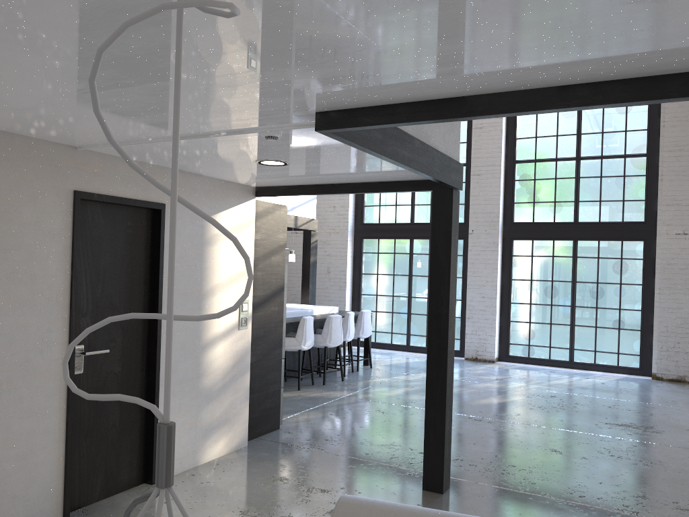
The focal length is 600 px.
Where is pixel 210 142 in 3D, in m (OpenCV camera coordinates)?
(-0.76, -0.71, 3.38)

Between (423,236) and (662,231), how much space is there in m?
4.08

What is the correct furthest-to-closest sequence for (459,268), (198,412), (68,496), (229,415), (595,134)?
(459,268)
(595,134)
(229,415)
(198,412)
(68,496)

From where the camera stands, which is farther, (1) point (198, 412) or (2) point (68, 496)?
(1) point (198, 412)

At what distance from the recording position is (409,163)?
3.49 metres

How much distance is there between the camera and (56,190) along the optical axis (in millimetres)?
3540

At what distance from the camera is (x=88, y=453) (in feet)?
12.7

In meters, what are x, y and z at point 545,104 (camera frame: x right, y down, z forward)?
(0.73, -0.59, 2.18)

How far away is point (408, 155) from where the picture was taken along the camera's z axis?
3.48 m

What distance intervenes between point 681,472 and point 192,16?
17.0ft

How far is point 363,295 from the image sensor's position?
12.2 meters

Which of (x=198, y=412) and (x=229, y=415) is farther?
(x=229, y=415)

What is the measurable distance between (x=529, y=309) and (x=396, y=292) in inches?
102

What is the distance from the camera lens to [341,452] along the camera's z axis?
17.0ft

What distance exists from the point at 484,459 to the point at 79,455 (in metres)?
3.20

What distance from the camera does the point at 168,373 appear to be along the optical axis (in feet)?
1.27

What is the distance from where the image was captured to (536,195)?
1059cm

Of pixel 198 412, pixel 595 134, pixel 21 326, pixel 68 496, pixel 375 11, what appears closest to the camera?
pixel 375 11

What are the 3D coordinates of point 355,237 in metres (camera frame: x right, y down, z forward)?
(0.23, -0.62, 12.20)

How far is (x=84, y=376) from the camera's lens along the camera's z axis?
12.5ft

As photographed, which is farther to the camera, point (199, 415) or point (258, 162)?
point (199, 415)

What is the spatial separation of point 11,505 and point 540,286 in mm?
8997

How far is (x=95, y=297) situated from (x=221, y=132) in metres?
1.52
